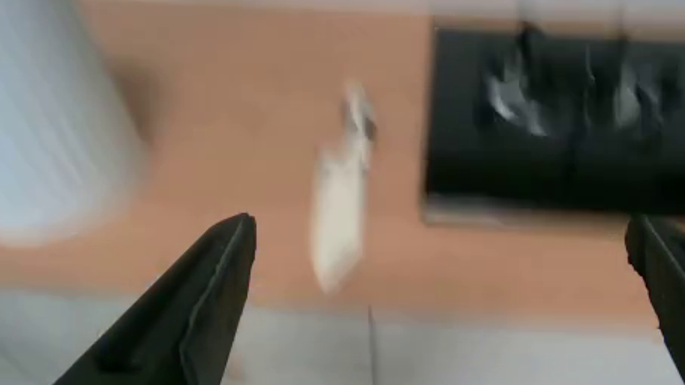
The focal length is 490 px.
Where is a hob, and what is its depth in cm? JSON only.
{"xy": [637, 118], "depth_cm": 53.9}
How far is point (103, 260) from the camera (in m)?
0.393
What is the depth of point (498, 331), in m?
0.372
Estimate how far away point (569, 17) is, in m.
0.736
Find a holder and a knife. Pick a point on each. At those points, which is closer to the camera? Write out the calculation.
Holder: at (26, 103), depth ≈ 34.6 cm
Knife: at (338, 194), depth ≈ 43.5 cm
Depths: 34.6 < 43.5
Closer: holder
